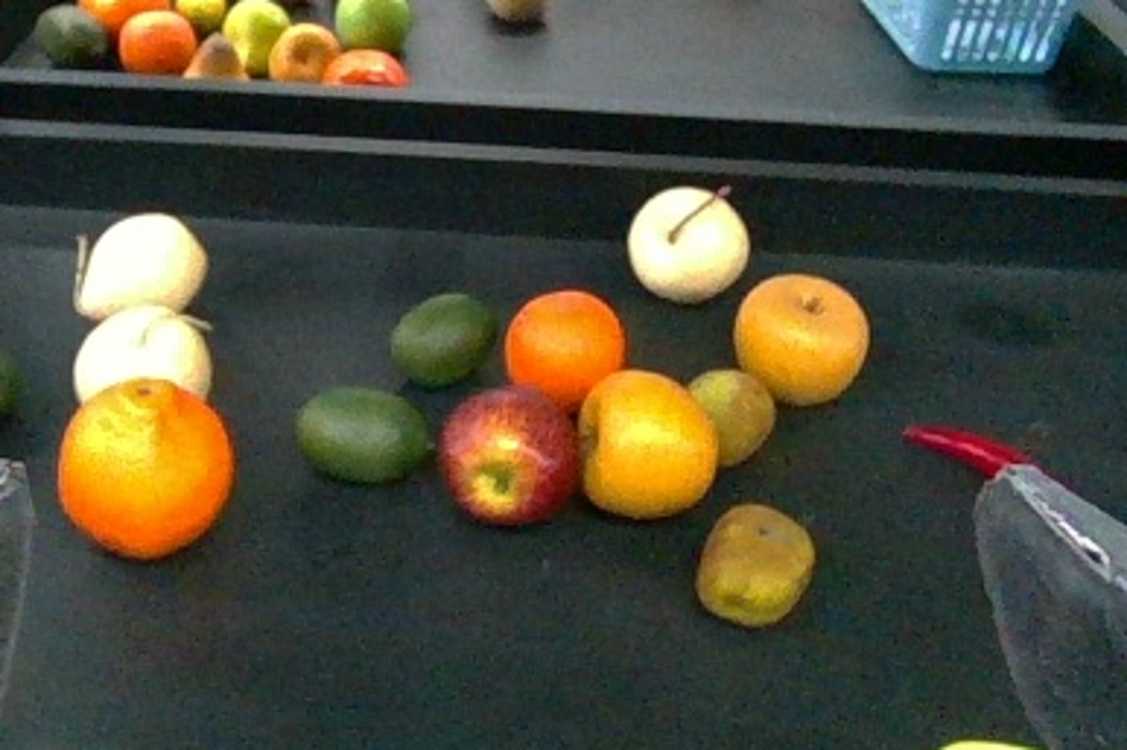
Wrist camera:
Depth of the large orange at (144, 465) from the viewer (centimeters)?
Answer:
63.3 centimeters
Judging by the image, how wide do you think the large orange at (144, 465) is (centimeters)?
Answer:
9.5 centimeters
